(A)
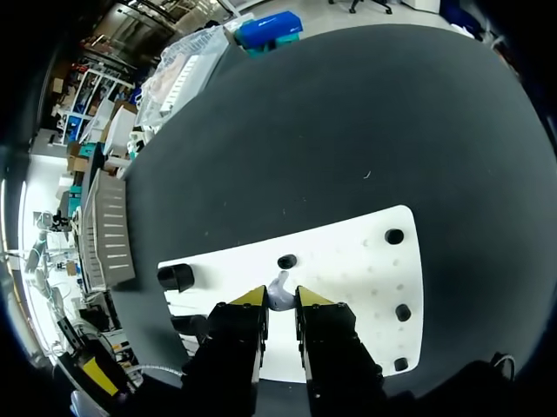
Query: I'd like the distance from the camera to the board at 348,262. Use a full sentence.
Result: The camera sees the board at 348,262 at a depth of 12.5cm.
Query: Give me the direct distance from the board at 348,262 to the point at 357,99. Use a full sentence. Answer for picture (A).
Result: Taking depth into account, the board at 348,262 and the point at 357,99 are 14.0cm apart.
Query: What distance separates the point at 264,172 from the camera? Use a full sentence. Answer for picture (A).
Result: The distance between the lens and the point at 264,172 is 16.1cm.
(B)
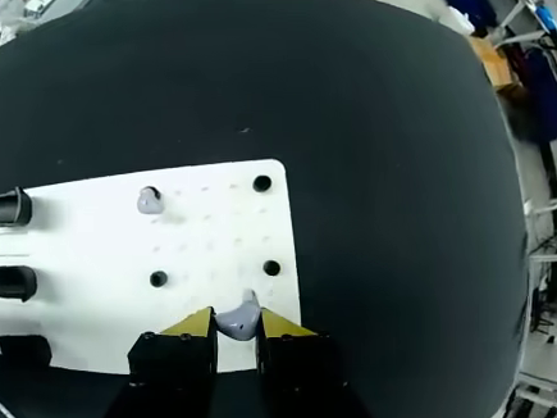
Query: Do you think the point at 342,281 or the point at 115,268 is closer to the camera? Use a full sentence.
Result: Weighing the point at 342,281 against the point at 115,268 for camera distance, the nearer is the point at 115,268.
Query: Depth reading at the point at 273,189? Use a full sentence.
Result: In this image, the depth of the point at 273,189 is roughly 20.0cm.
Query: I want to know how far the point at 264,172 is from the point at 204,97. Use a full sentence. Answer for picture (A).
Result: The straight-line distance between the point at 264,172 and the point at 204,97 is 16.3cm.
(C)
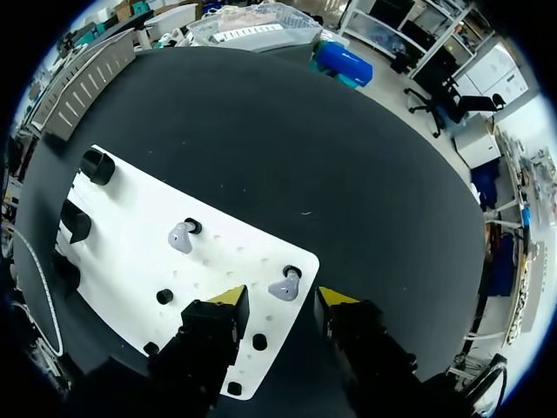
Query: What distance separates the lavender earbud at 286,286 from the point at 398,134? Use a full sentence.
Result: The distance from the lavender earbud at 286,286 to the point at 398,134 is 23.6cm.
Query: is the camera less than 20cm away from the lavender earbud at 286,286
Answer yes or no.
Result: yes
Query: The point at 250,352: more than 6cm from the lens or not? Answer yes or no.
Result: yes
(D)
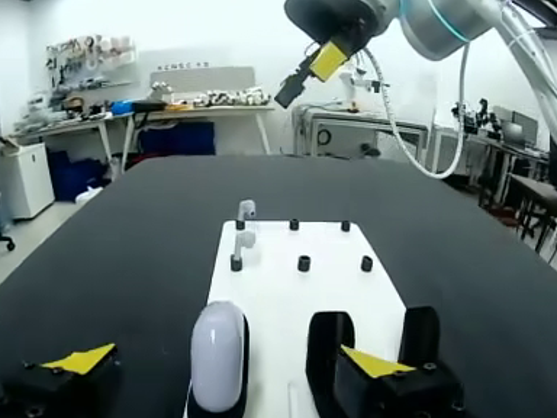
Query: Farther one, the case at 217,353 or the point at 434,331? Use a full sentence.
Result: Ranking the case at 217,353 and the point at 434,331 by depth, the farther comes out as the point at 434,331.
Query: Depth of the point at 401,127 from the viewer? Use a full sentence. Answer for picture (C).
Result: The depth of the point at 401,127 is 19.8cm.
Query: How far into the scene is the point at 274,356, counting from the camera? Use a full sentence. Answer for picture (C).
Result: Relative to the camera, the point at 274,356 sits at a depth of 12.0cm.
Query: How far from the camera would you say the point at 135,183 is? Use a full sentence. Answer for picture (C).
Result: Relative to the camera, the point at 135,183 sits at a depth of 12.6cm.
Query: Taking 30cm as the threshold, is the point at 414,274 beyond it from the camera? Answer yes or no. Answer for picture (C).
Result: no
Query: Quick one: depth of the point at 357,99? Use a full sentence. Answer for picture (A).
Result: The depth of the point at 357,99 is 12.9cm.
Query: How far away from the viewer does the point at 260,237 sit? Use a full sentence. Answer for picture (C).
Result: Relative to the camera, the point at 260,237 sits at a depth of 13.6cm.
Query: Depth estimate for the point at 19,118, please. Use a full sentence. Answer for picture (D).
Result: The distance between the lens and the point at 19,118 is 242.2cm.
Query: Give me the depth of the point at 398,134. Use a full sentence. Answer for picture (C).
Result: Relative to the camera, the point at 398,134 sits at a depth of 19.3cm.
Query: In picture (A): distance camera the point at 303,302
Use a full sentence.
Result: The depth of the point at 303,302 is 8.5cm.
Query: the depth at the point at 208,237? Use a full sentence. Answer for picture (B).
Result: The point at 208,237 sits 18.6cm from the camera.
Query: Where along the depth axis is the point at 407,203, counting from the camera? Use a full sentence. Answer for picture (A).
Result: The photo places the point at 407,203 at a depth of 11.6cm.
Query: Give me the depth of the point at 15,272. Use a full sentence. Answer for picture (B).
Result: In camera coordinates, the point at 15,272 has a depth of 12.0cm.
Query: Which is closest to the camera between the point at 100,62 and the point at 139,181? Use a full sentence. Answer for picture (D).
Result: Weighing the point at 100,62 against the point at 139,181 for camera distance, the nearer is the point at 139,181.
